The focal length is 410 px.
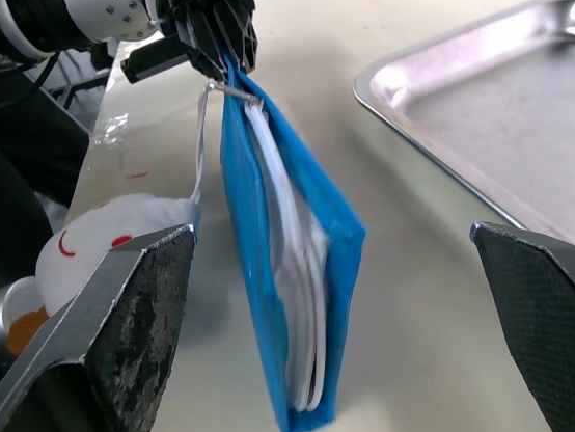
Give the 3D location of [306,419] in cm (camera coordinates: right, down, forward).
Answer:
(0.6, 6.5, 13.3)

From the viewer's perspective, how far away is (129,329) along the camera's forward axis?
67 millimetres

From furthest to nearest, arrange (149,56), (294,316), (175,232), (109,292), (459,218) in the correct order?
(149,56), (459,218), (294,316), (175,232), (109,292)

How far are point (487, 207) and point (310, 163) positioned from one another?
0.103 meters

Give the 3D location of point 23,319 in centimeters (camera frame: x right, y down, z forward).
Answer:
(-22.8, 8.9, 35.8)

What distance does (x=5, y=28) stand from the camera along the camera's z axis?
0.290 m

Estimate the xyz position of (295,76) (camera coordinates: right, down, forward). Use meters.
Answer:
(0.006, -0.113, 0.329)

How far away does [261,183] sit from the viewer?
0.127 m

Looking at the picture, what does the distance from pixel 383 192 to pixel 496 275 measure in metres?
0.119

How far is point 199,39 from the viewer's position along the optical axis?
207 millimetres

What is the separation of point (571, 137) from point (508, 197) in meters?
0.075

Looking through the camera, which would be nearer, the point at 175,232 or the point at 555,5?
the point at 175,232

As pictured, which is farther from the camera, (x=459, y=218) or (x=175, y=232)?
(x=459, y=218)

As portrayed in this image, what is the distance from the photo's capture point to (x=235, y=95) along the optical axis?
0.164m

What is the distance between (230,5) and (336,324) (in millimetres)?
178

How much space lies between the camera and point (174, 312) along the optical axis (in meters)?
0.088

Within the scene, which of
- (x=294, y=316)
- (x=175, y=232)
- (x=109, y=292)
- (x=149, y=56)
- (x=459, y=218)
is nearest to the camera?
(x=109, y=292)

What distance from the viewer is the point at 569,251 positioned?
0.240ft

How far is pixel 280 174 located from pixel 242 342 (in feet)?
0.251

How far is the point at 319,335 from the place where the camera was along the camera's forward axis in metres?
0.113

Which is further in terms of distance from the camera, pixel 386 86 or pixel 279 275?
pixel 386 86

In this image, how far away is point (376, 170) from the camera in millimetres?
222
